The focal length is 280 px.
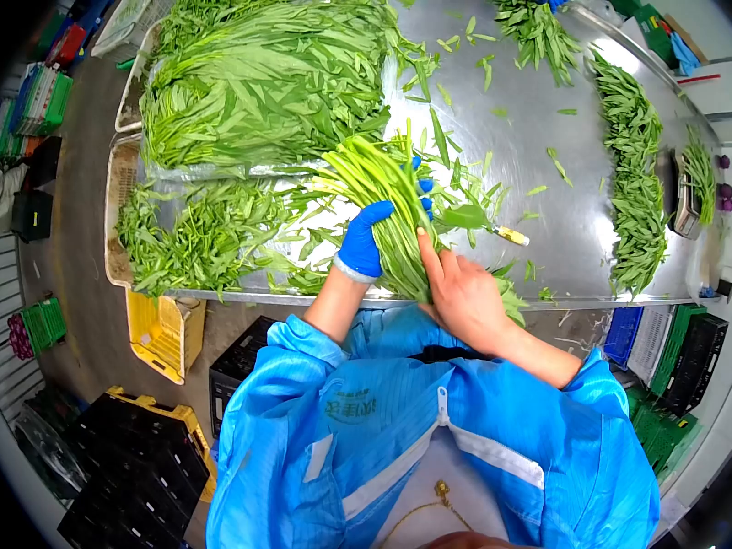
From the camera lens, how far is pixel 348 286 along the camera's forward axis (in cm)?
38.7

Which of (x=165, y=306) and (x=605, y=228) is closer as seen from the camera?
(x=605, y=228)

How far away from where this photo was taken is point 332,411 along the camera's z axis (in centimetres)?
24.4

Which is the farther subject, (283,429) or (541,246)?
(541,246)

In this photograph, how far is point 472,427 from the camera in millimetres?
192

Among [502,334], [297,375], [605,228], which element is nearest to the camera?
[502,334]

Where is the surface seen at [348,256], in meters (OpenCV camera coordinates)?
(-0.023, -0.024, 0.373)

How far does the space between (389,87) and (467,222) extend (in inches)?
13.87

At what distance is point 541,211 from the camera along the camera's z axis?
0.58 m

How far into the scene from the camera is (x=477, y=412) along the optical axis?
20.9 centimetres

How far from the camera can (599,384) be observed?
0.807 ft

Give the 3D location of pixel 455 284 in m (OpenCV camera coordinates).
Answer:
(0.101, 0.011, 0.307)

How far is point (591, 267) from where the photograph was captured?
2.001 ft

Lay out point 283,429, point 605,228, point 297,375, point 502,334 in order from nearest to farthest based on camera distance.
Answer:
point 283,429 → point 502,334 → point 297,375 → point 605,228

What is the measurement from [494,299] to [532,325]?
1.44m

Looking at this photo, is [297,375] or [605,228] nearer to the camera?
[297,375]

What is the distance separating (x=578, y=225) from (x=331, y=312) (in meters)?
0.67

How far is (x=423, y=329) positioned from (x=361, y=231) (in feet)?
0.54

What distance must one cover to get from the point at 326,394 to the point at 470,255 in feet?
1.51

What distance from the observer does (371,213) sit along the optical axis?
324 millimetres

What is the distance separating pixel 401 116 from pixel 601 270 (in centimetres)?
70.1

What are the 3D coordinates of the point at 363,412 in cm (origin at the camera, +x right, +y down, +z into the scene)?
(-0.4, 12.8, 24.0)

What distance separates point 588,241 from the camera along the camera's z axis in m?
0.59
